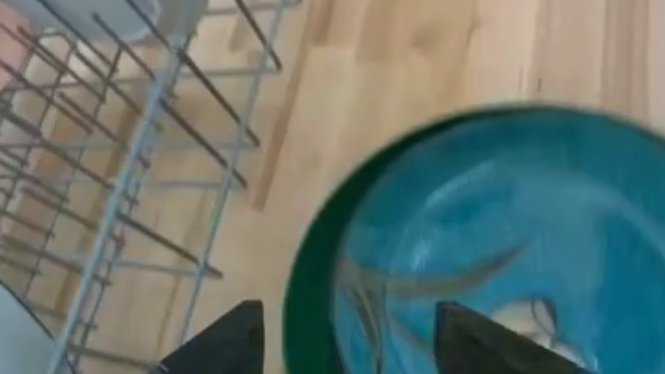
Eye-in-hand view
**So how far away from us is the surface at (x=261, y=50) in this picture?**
18.7 inches

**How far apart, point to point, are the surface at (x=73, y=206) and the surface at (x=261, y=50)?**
8.9 inches

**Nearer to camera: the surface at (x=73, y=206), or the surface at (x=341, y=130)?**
the surface at (x=341, y=130)

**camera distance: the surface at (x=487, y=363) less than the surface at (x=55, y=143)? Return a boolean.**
true

